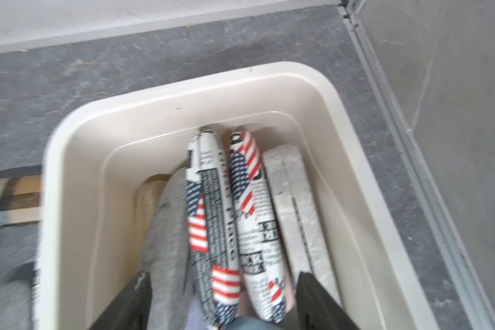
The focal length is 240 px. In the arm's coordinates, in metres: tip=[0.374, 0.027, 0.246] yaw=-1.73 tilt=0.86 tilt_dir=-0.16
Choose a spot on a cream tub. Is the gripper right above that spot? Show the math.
Cream tub: pixel (70, 138)
Spot straight below the gripper: (229, 268)
Offset right in the picture ≈ -0.120 m
Offset up in the picture ≈ 0.085 m
Picture right, in the arm's axes = (cos(yaw), sin(yaw)) = (cos(-1.73), sin(-1.73)) = (-0.159, -0.987)
Picture up, in the arm's axes = (-sin(yaw), cos(yaw)) = (0.987, -0.159)
Move = offset right · picture right + offset up · picture up = -0.120 · (-0.159, -0.987) + 0.085 · (0.987, -0.159) = (0.103, 0.105) m
New position = tip + move = (0.374, 0.027) + (0.103, 0.105) = (0.477, 0.132) m
Distance to move = √(0.103² + 0.105²) = 0.147 m
Lined up (within 0.02 m)? 0.147 ≥ 0.02, so no
